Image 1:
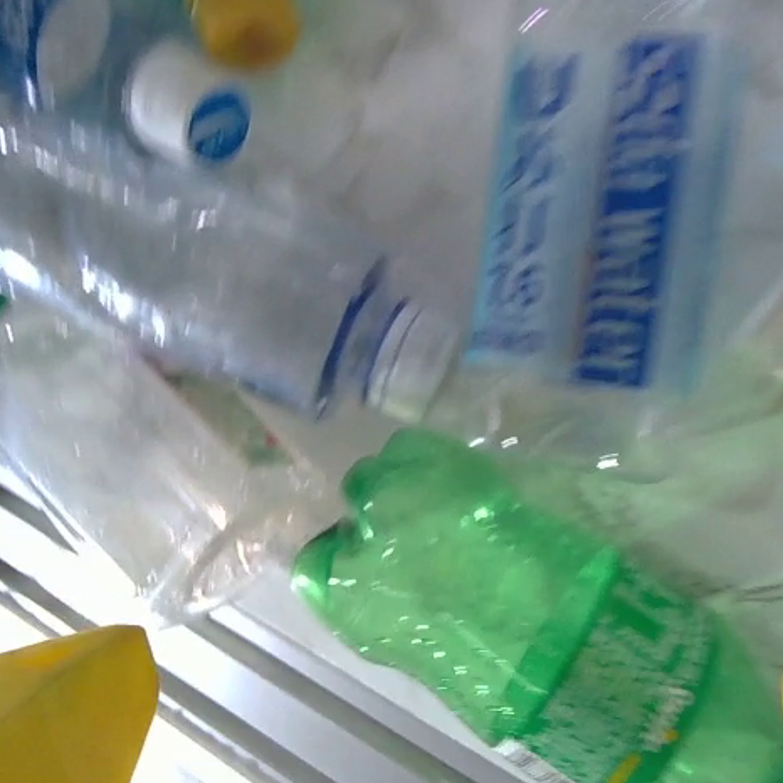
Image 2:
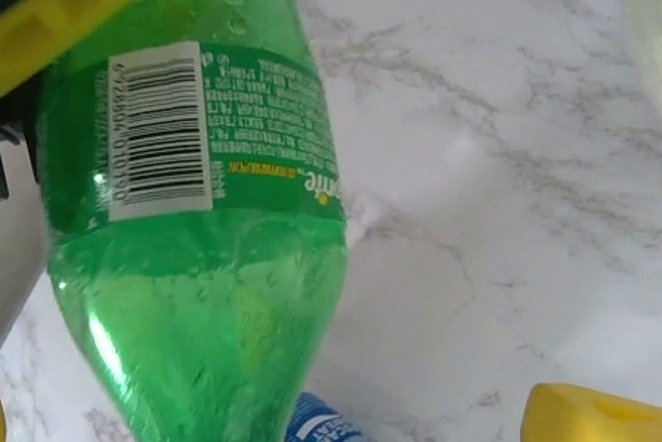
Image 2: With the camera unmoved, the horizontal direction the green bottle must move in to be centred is right.
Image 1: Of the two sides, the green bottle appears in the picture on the right.
